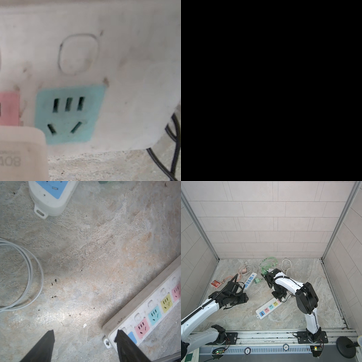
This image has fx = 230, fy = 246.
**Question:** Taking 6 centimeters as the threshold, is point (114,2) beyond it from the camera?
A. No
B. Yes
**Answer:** B

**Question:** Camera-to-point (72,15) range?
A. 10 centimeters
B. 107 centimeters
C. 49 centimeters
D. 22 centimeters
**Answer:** A

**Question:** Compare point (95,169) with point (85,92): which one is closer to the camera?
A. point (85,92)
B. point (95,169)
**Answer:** A

